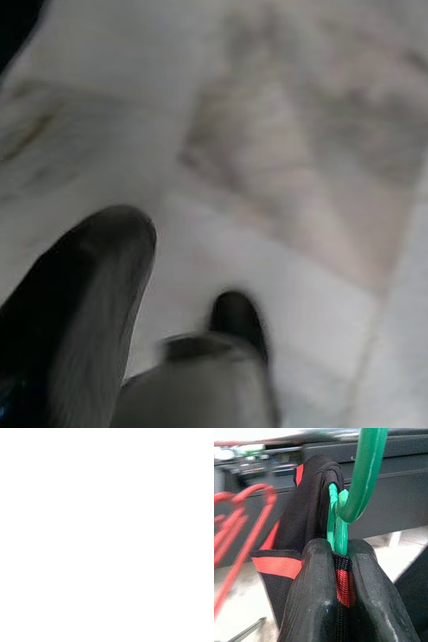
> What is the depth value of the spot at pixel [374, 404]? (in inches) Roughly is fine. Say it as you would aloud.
twenty-three inches
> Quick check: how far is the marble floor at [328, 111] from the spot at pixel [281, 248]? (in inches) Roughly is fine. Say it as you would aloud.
seven inches
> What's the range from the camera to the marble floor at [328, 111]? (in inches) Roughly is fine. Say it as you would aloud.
twenty-four inches
